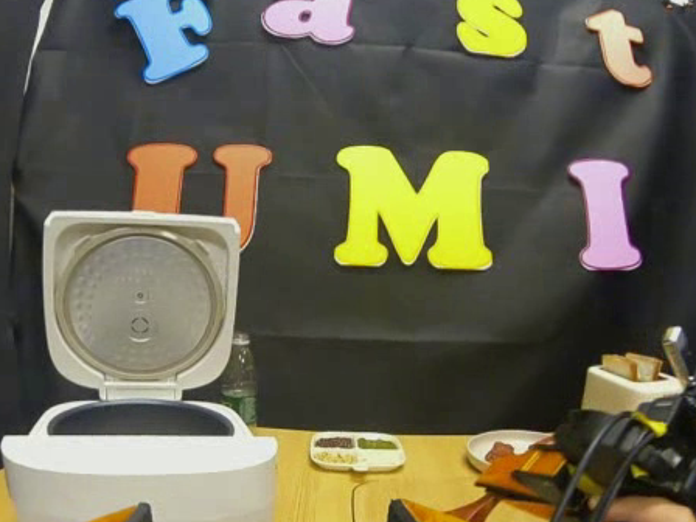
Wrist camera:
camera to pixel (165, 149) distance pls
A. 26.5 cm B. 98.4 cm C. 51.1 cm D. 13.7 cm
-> B. 98.4 cm
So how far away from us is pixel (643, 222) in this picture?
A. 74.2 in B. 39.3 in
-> B. 39.3 in
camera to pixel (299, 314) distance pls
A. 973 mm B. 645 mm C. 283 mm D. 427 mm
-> A. 973 mm
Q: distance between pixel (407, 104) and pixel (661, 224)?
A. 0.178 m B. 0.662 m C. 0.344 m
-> B. 0.662 m
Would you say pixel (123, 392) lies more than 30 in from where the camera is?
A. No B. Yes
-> A. No
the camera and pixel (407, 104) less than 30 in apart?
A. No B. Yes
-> A. No
